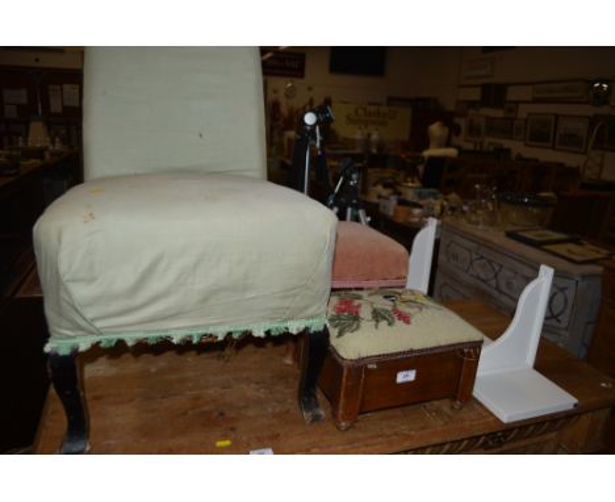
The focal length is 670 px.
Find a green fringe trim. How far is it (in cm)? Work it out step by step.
Pixel: (179, 334)
Opposite edges: (45, 347), (326, 321)
Span in pixels = √((326 - 45)² + (347 - 321)²) = 282 px
True span ≈ 46.1 cm
Distance = focal length × true span / span in pixels = 670 × 46.1 / 282 = 109.5 cm
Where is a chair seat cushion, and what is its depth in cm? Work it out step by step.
Pixel: (182, 259)
Opposite edges: (40, 267), (331, 251)
Span in pixels = √((331 - 40)² + (267 - 251)²) = 291 px
True span ≈ 47.0 cm
Distance = focal length × true span / span in pixels = 670 × 47.0 / 291 = 108.2 cm
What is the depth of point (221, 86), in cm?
143.4
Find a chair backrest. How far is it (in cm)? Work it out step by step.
Pixel: (172, 111)
Opposite edges: (83, 109), (263, 112)
Span in pixels = √((263 - 83)² + (112 - 109)²) = 180 px
True span ≈ 37.7 cm
Distance = focal length × true span / span in pixels = 670 × 37.7 / 180 = 140.3 cm
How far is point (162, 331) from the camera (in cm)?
110.3
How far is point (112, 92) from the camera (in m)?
1.372
